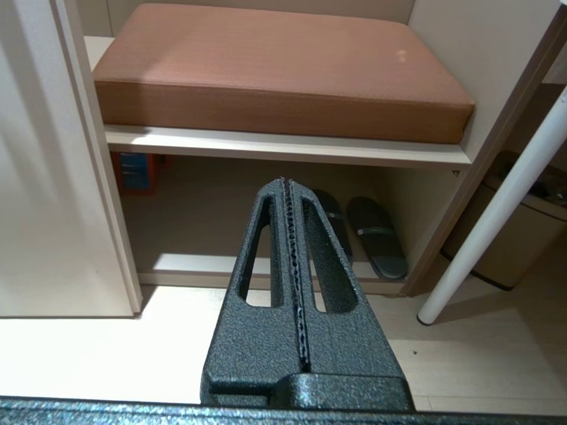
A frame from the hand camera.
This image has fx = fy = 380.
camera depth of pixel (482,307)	1.033 m
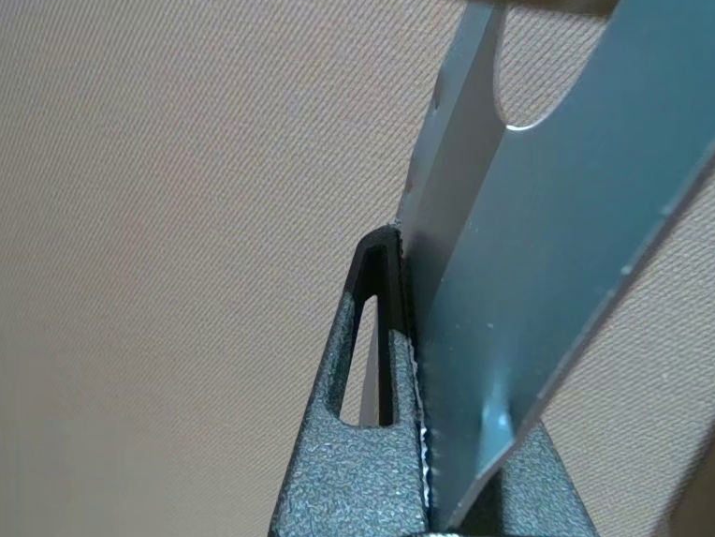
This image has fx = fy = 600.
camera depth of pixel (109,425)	0.262 m
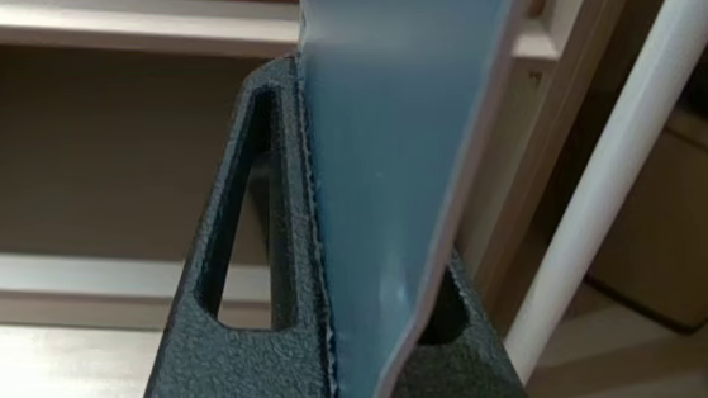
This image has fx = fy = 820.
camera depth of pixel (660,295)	1.088 m
